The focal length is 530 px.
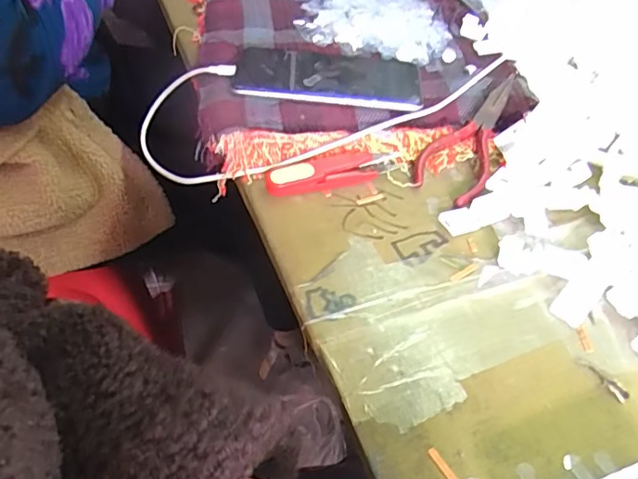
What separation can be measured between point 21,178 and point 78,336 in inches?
13.84

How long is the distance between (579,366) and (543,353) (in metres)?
0.021

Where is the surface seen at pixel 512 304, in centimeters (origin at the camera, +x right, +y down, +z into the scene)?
(12.6, 4.2, 34.4)

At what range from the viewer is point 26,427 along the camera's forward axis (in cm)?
16.0

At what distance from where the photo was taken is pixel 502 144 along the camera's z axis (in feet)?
1.401

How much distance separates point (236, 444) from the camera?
215 mm

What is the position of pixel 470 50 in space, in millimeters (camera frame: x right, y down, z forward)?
(148, -184, 512)

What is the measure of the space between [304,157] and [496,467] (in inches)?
9.85

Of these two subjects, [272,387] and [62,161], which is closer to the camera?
[62,161]

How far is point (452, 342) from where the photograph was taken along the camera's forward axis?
0.322 m

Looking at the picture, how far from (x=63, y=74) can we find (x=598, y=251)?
479mm

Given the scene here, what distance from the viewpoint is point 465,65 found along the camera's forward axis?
1.636 feet

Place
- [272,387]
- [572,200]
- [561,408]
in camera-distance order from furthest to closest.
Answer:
[272,387] → [572,200] → [561,408]

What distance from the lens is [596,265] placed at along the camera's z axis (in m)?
0.359

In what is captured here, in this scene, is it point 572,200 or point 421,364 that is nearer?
point 421,364

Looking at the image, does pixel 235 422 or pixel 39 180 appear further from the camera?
pixel 39 180

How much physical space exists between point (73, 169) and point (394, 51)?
1.182ft

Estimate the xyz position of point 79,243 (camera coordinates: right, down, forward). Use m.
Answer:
(-0.280, 0.005, 0.614)

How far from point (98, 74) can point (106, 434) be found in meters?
0.537

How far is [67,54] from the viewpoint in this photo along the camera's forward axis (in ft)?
1.564

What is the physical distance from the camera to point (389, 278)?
349 millimetres

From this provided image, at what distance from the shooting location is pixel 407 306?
1.103 ft

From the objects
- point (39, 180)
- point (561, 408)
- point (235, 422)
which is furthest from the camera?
point (39, 180)
